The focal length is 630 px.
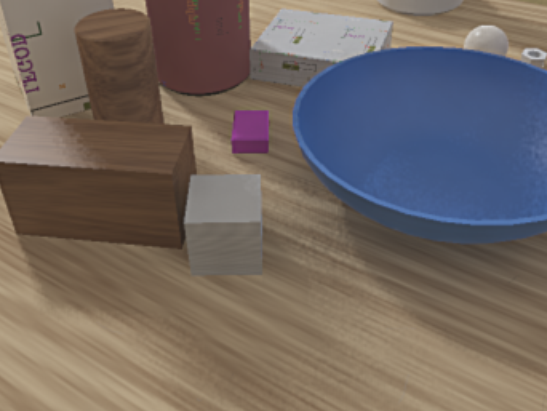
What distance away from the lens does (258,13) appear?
22.18 inches

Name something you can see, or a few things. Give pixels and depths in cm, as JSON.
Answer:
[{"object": "ball", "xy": [488, 40], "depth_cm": 45.9}, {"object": "bowl", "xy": [456, 143], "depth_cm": 40.1}, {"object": "cylinder", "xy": [120, 66], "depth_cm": 35.8}, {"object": "block", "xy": [224, 224], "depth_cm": 30.2}]

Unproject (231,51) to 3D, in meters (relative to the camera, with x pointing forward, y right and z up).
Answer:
(0.438, -0.030, 0.108)

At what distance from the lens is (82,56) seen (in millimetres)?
362

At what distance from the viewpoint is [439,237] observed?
304 millimetres

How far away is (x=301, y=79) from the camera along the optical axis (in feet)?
1.505

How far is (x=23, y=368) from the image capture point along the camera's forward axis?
0.934ft

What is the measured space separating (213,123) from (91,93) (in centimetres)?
8.8

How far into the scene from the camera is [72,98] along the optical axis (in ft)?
1.421

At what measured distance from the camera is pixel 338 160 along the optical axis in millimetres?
378

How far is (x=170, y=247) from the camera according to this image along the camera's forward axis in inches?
13.36

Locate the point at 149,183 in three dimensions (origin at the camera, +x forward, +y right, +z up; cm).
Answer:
(31.1, -6.1, 1.1)
